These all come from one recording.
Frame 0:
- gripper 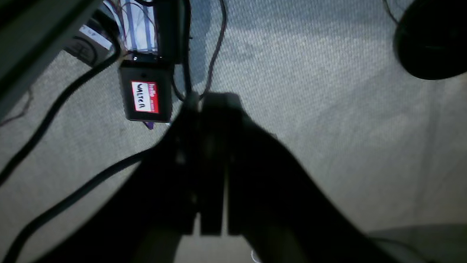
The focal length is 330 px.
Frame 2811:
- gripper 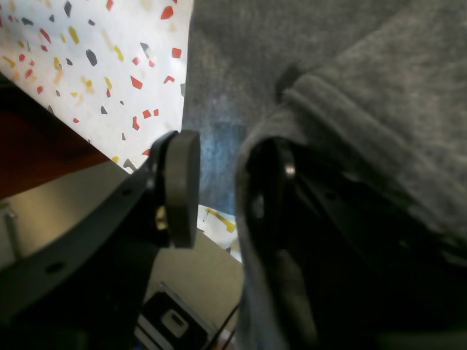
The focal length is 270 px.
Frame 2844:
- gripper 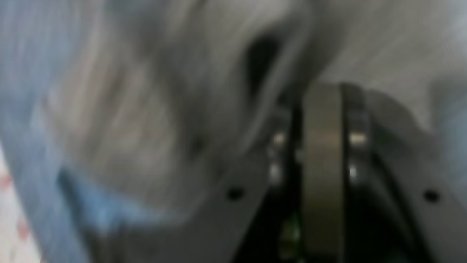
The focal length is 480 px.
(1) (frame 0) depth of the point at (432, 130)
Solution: Relative to the camera, the point at (432, 130) sits at a depth of 23.4 inches.
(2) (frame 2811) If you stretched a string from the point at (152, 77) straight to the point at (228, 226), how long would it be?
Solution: The point at (152, 77) and the point at (228, 226) are 5.1 inches apart.
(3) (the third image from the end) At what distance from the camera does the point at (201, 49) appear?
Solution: The z-distance from the camera to the point at (201, 49) is 19.0 inches.
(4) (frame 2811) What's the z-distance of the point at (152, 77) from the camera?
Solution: The camera sees the point at (152, 77) at a depth of 8.0 inches.
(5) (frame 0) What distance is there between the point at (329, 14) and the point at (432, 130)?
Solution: From the point at (329, 14) to the point at (432, 130) it is 11.9 inches.
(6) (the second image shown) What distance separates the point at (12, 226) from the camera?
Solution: The depth of the point at (12, 226) is 93.7 inches.
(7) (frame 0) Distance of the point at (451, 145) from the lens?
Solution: The camera's distance to the point at (451, 145) comes out to 24.3 inches.
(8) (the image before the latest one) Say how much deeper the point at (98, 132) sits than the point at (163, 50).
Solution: The depth gap between the point at (163, 50) and the farther point at (98, 132) is 2.8 inches.
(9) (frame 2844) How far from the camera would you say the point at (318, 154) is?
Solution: Relative to the camera, the point at (318, 154) sits at a depth of 3.6 inches.
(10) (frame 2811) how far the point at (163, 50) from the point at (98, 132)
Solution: The estimated distance from the point at (98, 132) to the point at (163, 50) is 4.7 inches.
